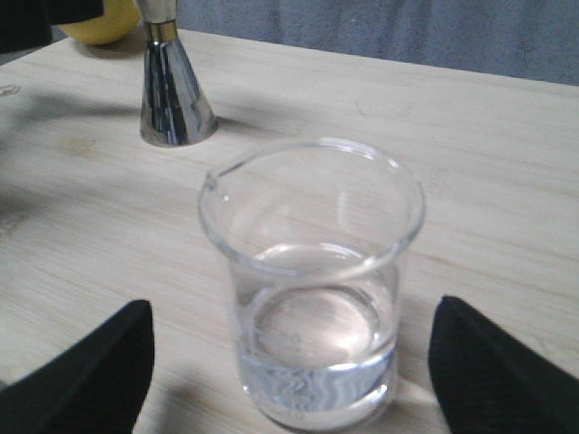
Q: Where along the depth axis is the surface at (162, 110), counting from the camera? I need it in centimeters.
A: 23.2 cm
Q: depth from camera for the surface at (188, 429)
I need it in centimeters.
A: 12.5 cm
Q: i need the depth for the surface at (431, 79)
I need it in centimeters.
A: 28.9 cm
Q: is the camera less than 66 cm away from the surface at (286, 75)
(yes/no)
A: Yes
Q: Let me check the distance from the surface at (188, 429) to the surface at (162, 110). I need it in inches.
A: 6.1 in
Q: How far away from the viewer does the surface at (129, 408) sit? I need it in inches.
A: 3.8 in
